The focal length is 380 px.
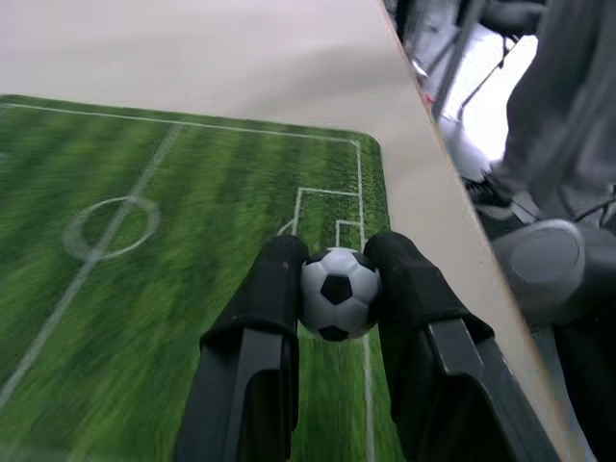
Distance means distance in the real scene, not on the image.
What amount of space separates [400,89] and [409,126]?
5.5 centimetres

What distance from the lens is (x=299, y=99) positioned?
26.8 cm

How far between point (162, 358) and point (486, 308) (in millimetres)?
123

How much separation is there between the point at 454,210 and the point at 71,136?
223mm

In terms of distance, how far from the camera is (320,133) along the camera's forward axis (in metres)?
0.235

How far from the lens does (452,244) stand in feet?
0.566

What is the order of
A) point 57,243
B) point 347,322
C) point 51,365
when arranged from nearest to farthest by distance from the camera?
point 347,322 → point 51,365 → point 57,243

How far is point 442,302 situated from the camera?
68 mm

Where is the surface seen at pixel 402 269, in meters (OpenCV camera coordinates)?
(0.019, 0.008, 0.078)

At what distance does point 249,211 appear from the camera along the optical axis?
182 mm

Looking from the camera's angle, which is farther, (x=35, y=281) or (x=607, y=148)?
(x=607, y=148)

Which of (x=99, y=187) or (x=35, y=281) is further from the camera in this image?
(x=99, y=187)

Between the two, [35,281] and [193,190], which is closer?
[35,281]

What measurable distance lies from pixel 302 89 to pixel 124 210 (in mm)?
161

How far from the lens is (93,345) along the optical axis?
5.17 inches

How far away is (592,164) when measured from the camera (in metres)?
0.823

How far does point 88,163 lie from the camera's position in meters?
0.206

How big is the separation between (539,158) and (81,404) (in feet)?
3.761

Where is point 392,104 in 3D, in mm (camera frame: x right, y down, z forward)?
(60, -91, 269)

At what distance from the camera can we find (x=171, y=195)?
0.189m

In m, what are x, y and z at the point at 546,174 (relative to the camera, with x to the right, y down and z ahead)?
(0.628, -0.152, 0.990)

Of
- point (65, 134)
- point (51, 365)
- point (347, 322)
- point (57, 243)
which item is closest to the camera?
point (347, 322)
